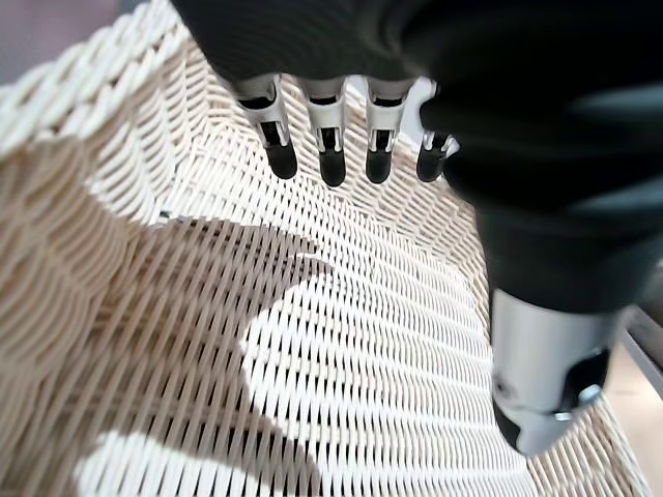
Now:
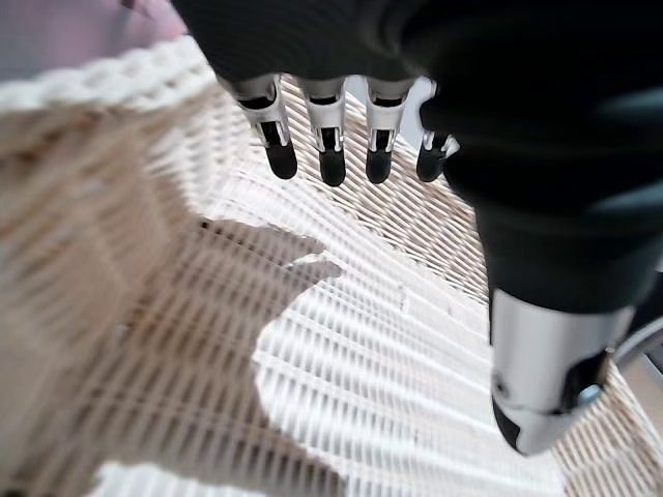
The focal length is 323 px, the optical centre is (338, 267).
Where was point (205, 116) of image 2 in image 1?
[157, 100]
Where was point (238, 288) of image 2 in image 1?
[209, 278]
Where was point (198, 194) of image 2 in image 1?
[155, 182]
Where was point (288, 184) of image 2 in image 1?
[254, 158]
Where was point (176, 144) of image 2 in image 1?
[127, 139]
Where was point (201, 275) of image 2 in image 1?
[169, 270]
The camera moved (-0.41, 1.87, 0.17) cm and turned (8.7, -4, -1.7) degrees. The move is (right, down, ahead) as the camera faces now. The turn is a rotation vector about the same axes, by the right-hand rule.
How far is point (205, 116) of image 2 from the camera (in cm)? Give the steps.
In image 1: (157, 100)
Lens distortion: small
With the camera's turn undone = (157, 100) rotated by (-8.7, 4, 1.7) degrees = (199, 158)
Disparity in y = 158 - 116 = 42 px
Pixels from centre = 158 - 267 = -109 px
Depth = (focal length * move down - pixels from centre * move ahead) / disparity = (323 * 1.87 - (-109) * 0.17) / 42 = (604.01 - (-18.53)) / 42 = 622.54 / 42 = 14.8 cm
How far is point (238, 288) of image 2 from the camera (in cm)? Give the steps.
In image 1: (209, 278)
Lens distortion: small
With the camera's turn undone = (209, 278) rotated by (-8.7, 4, 1.7) degrees = (232, 323)
Disparity in y = 323 - 288 = 35 px
Pixels from centre = 323 - 267 = 56 px
Depth = (focal length * move down - pixels from centre * move ahead) / disparity = (323 * 1.87 - 56 * 0.17) / 35 = (604.01 - 9.52) / 35 = 594.49 / 35 = 17.0 cm
